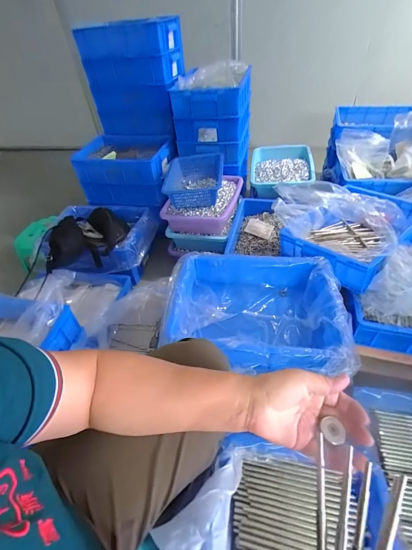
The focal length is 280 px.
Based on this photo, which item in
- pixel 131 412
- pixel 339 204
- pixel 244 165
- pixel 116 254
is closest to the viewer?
pixel 131 412

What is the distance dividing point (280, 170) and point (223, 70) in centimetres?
47.8

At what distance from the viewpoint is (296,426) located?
32.5 cm

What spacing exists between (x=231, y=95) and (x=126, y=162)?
1.636 feet

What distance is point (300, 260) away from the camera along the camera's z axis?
80.7cm

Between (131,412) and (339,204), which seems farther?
(339,204)

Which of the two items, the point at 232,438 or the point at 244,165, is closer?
the point at 232,438

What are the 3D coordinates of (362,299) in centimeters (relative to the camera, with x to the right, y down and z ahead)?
(44.6, 7.1, 79.0)

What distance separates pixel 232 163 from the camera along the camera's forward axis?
125.7 centimetres

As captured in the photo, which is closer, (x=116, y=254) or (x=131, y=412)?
(x=131, y=412)

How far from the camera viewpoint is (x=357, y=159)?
3.871 ft

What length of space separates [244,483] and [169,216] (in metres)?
0.907

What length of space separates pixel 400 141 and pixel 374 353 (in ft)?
3.056

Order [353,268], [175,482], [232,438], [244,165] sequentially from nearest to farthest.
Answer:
[175,482] < [232,438] < [353,268] < [244,165]

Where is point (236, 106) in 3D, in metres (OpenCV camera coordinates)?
(0.115, -0.645, 1.063)

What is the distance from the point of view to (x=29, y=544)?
180 millimetres

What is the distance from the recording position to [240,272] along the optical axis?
2.768ft

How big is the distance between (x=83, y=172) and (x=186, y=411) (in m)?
1.227

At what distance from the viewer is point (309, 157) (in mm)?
1355

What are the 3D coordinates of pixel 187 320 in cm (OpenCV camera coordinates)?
(-5.1, 12.8, 78.3)

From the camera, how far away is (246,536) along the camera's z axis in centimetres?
52.0

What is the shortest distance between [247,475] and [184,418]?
38.1cm

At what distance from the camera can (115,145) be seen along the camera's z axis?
1.506 m
